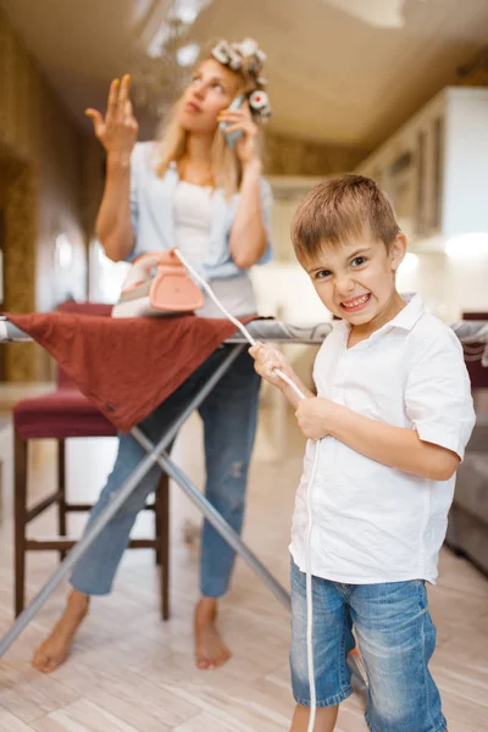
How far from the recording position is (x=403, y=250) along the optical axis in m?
0.88

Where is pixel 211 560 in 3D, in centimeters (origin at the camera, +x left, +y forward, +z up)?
(8, 152, -46)

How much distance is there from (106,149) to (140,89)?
3649 millimetres

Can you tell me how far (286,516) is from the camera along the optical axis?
2580 millimetres

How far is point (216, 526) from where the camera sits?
51.1 inches

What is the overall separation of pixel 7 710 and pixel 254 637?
1.94ft

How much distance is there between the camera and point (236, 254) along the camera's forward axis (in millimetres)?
1447

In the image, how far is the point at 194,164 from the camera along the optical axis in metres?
1.51

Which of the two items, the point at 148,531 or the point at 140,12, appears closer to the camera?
the point at 148,531

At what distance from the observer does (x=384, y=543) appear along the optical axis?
0.86 meters

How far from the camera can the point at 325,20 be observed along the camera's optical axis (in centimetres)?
403

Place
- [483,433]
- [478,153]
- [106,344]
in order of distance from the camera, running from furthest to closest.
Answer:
[478,153] > [483,433] > [106,344]

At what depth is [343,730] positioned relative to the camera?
122cm

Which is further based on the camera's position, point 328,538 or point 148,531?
point 148,531

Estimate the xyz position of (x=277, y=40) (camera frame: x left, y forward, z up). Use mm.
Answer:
(-231, 4402, 2243)

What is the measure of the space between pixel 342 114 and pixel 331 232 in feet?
17.4

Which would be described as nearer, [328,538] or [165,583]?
[328,538]

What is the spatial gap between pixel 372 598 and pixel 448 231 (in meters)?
3.35

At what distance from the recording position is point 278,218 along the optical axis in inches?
253

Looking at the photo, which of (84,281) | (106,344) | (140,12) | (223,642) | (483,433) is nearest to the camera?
(106,344)

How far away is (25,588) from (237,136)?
1.34m

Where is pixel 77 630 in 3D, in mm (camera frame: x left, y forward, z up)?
(411, 1574, -652)

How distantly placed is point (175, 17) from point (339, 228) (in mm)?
4526
